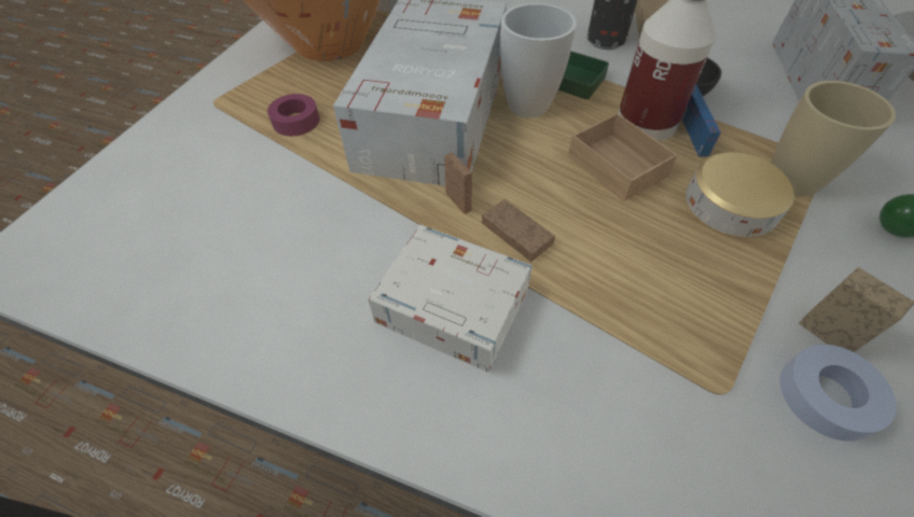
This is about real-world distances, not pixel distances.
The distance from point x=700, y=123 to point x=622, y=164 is 9.4 cm.
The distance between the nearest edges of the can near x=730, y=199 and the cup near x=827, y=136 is 1.3 cm.
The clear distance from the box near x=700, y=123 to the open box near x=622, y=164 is 4.8 cm.
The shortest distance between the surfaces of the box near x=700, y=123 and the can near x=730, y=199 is 2.9 cm.
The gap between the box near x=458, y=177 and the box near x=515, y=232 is 1.8 cm.
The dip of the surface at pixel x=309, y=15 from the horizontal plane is 63 degrees.
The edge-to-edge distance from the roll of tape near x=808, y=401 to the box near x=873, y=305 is 0.8 cm.
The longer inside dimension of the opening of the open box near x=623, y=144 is 7.8 cm.
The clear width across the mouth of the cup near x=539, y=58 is 6.9 cm.
